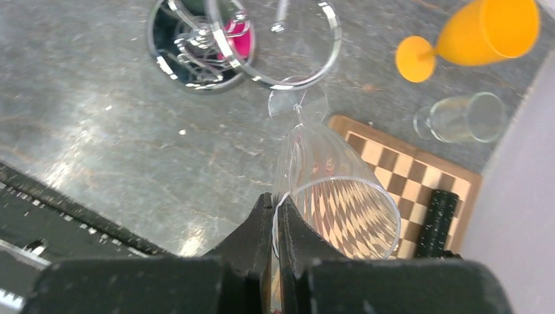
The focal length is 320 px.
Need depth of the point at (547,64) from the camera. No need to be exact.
It's roughly 60 centimeters from the lens.

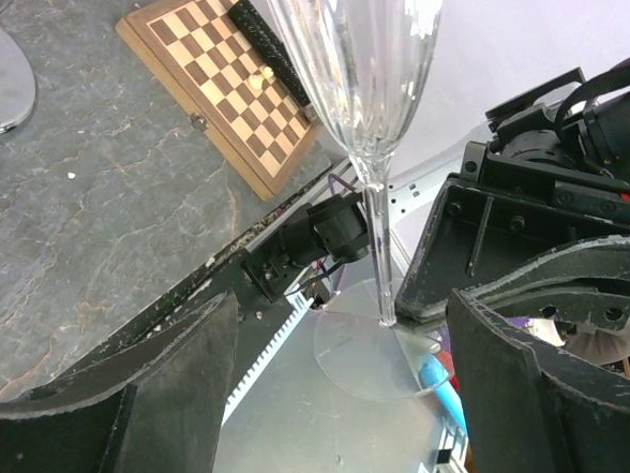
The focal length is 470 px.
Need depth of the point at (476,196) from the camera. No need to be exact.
It's roughly 21 centimeters from the lens.

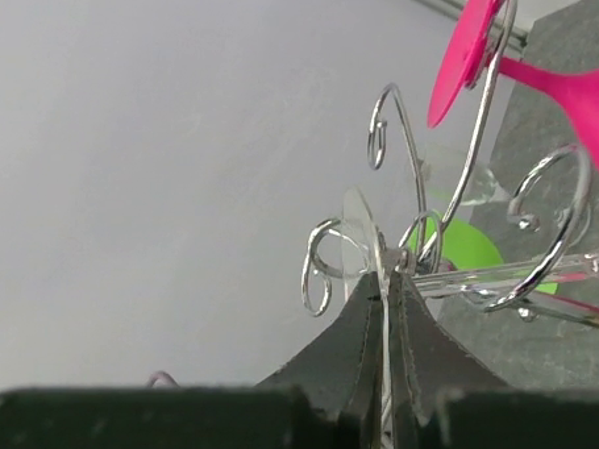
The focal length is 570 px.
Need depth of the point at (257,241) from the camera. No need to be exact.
It's roughly 91 centimeters from the lens.

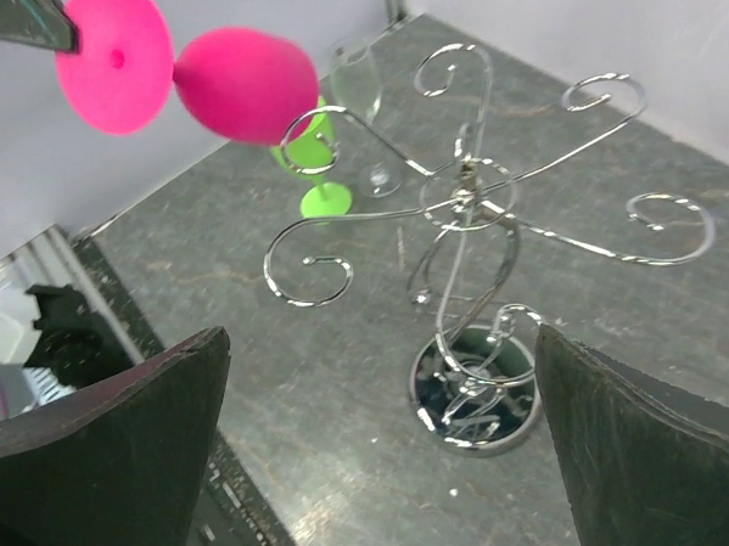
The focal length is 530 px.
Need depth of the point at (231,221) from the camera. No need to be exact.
It's roughly 78 centimeters from the lens.

